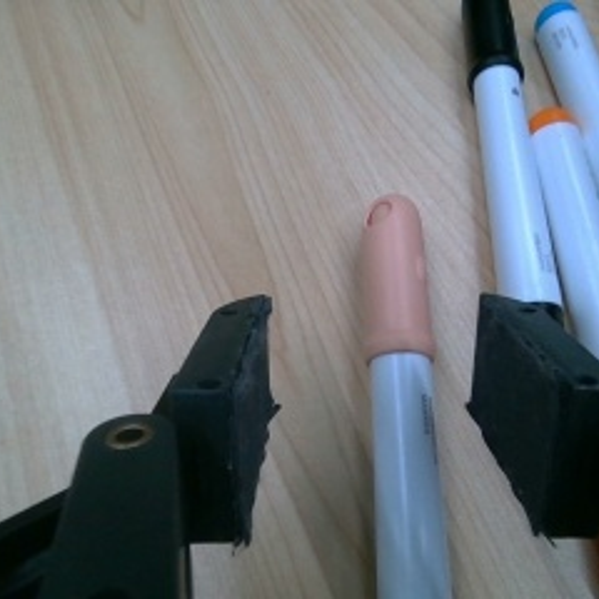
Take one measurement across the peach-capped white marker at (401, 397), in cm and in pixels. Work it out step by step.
True size ≈ 1.4 cm
Edge pixels: (369, 400), (432, 396)
Size in pixels = √((432 - 369)² + (400 - 396)²) = 63 px
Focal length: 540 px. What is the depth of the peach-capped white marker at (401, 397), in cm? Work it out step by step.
Depth = focal length · true size / size in pixels = 540 · 1.4 / 63 = 12.0 cm
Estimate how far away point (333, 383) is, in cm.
13.8
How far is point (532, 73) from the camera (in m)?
0.19
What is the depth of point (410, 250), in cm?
14.1
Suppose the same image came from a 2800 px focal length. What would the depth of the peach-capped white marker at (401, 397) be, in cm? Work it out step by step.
Depth = focal length · true size / size in pixels = 2800 · 1.4 / 63 = 62.2 cm
